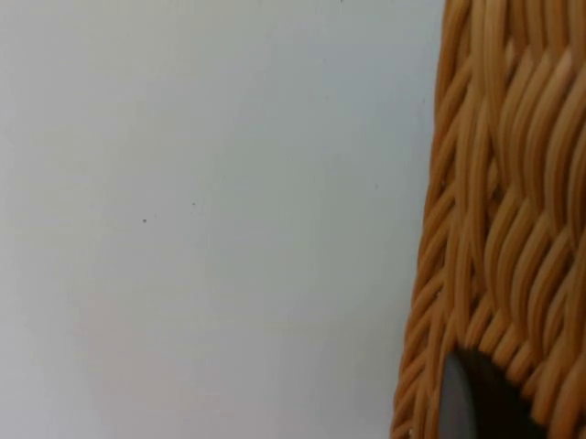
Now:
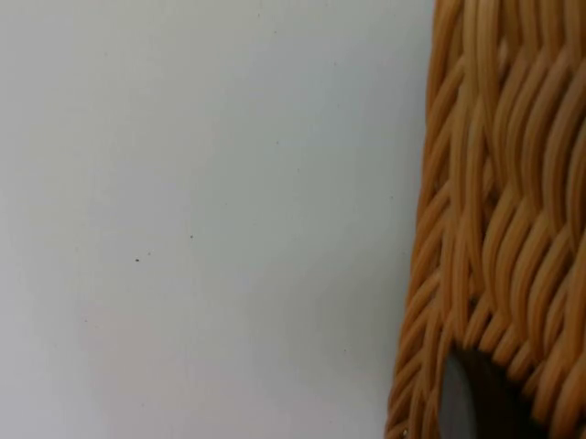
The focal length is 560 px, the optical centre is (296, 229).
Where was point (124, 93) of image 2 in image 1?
[155, 61]
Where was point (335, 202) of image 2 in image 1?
[341, 180]
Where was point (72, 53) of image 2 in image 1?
[113, 22]
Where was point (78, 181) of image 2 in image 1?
[109, 135]
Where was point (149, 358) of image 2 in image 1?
[162, 313]
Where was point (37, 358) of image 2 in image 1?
[60, 299]
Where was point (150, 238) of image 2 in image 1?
[170, 196]
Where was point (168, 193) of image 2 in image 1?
[188, 155]
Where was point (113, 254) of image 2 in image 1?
[135, 207]
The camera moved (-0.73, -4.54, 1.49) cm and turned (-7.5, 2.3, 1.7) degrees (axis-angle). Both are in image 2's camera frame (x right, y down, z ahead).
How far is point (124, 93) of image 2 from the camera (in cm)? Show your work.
Match in image 1: (155, 61)
Lens distortion: small
Without the rotation = (155, 61) rotated by (7.5, -2.3, -1.7) degrees = (117, -20)
Disparity in y = -20 - 93 = -113 px
Pixels from centre = -20 - 229 = -249 px
Depth = (focal length * move down - pixels from centre * move ahead) / disparity = (560 * (-4.54) - (-249) * 1.49) / (-113) = (-2542.4 - (-371.01)) / (-113) = -2171.39 / (-113) = 19.2 cm
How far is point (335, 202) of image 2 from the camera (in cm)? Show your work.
Match in image 1: (341, 180)
Lens distortion: small
Without the rotation = (341, 180) rotated by (7.5, -2.3, -1.7) degrees = (316, 104)
Disparity in y = 104 - 202 = -98 px
Pixels from centre = 104 - 229 = -125 px
Depth = (focal length * move down - pixels from centre * move ahead) / disparity = (560 * (-4.54) - (-125) * 1.49) / (-98) = (-2542.4 - (-186.25)) / (-98) = -2356.15 / (-98) = 24.0 cm
